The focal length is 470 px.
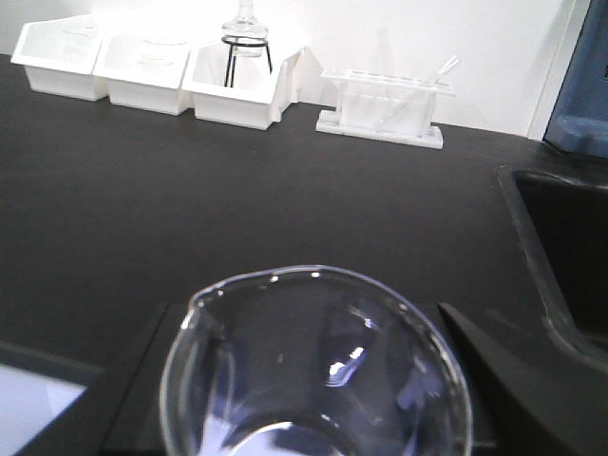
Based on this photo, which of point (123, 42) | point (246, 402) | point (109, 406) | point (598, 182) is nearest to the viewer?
point (109, 406)

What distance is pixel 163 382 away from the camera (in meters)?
0.088

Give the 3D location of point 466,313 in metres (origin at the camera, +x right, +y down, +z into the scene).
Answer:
(0.146, 0.090, 0.419)

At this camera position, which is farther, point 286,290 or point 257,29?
point 257,29

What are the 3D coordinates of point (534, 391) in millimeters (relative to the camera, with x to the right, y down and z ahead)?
(40, 31, 82)

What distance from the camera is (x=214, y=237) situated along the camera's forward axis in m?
0.490

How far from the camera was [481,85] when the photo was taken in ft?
2.919

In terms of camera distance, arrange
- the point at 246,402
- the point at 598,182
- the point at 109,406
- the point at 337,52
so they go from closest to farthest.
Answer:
the point at 109,406 → the point at 246,402 → the point at 598,182 → the point at 337,52

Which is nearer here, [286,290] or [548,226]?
[286,290]

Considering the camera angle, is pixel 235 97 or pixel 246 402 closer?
pixel 246 402

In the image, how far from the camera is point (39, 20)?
3.352ft

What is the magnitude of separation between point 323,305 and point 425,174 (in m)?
0.609

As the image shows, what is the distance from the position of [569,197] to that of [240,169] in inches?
19.88

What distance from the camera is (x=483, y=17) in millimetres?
834

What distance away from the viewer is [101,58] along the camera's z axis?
0.803m

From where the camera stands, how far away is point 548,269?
1.637ft

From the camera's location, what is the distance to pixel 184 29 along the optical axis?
0.962m

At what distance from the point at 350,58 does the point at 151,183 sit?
0.508m

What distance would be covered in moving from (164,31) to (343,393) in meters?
0.998

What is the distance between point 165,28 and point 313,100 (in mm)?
336

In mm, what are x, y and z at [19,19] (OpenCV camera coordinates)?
(-617, -423, 1031)

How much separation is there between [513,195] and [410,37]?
0.383 m

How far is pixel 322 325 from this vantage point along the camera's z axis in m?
0.118
